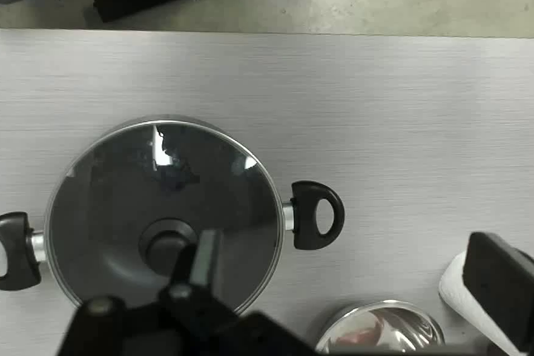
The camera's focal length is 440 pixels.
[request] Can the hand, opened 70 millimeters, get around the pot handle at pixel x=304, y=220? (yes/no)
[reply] Yes
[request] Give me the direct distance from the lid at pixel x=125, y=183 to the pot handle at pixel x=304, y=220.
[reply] 194 millimeters
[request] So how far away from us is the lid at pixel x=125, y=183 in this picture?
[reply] 471 millimeters
